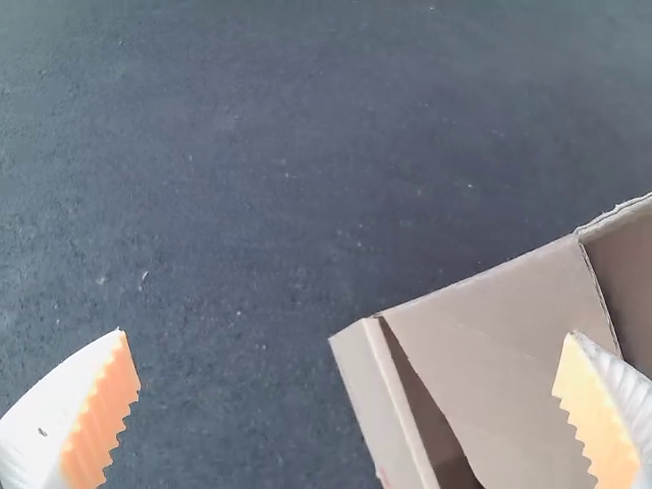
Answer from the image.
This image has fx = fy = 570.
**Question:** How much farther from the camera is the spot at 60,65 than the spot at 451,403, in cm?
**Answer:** 9.7 cm

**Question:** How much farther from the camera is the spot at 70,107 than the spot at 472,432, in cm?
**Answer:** 9.3 cm

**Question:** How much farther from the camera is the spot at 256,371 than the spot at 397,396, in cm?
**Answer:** 7.2 cm

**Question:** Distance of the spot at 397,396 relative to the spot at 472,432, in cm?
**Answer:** 3.4 cm

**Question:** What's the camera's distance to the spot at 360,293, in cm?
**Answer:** 30.3 cm

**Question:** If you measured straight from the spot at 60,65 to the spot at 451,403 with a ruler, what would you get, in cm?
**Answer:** 31.4 cm

